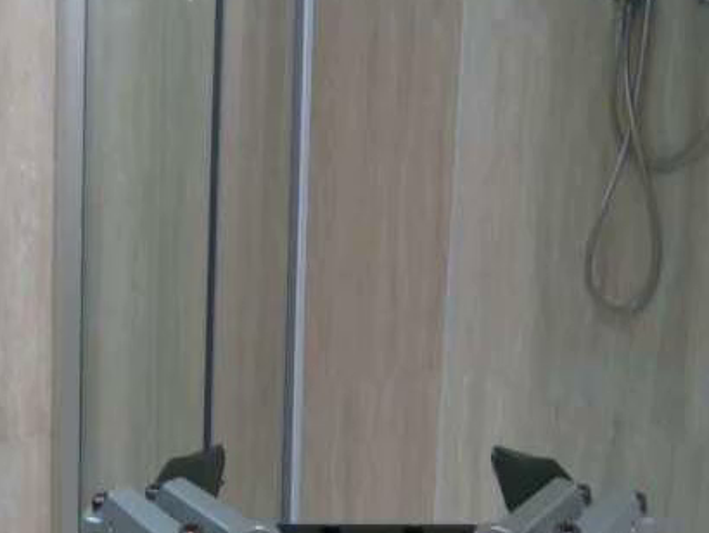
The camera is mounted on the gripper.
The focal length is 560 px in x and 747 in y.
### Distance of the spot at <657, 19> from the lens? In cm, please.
Roughly 99.8 cm from the viewpoint.

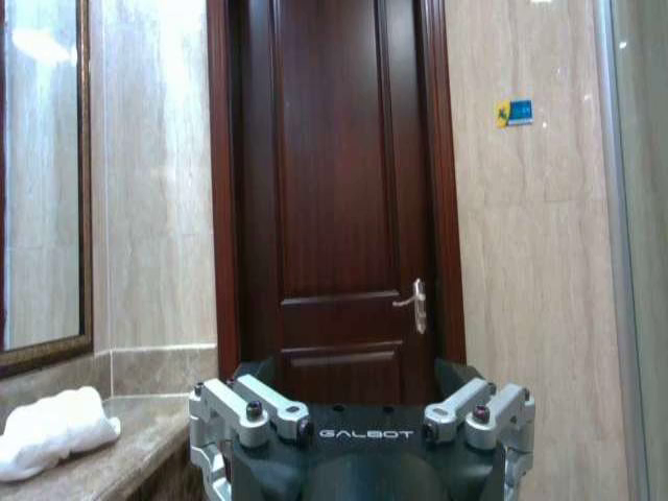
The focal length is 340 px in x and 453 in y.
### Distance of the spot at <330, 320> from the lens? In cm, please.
Roughly 123.6 cm from the viewpoint.

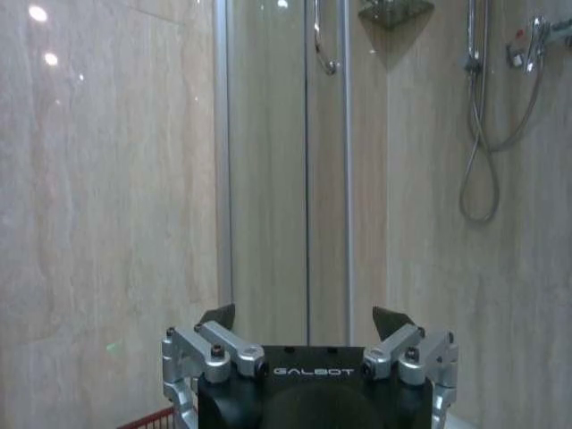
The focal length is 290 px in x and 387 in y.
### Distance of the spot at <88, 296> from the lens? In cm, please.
Roughly 70.0 cm from the viewpoint.

